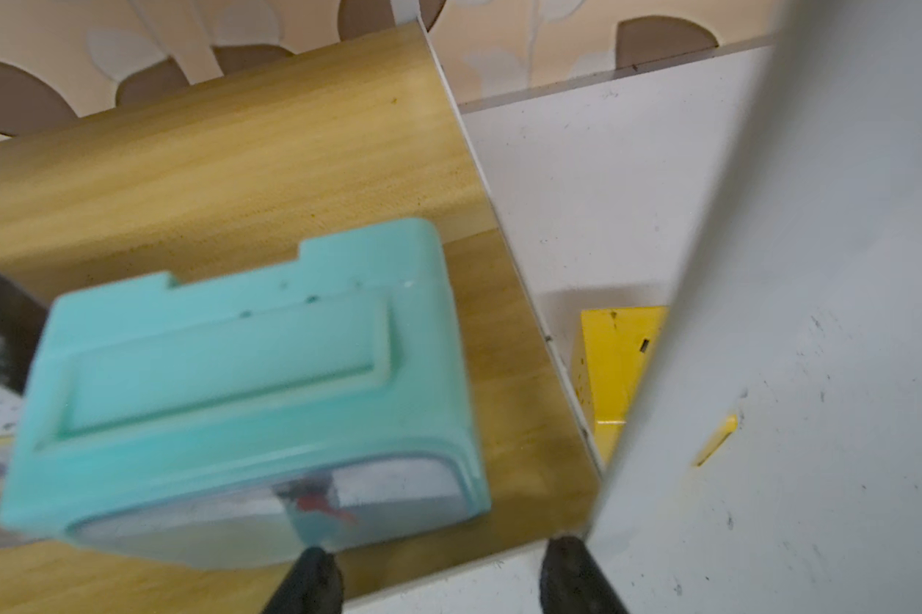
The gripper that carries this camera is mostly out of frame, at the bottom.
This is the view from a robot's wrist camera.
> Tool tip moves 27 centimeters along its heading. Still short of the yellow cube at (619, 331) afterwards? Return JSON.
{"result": false}
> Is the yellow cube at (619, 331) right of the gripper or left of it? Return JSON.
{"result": "right"}
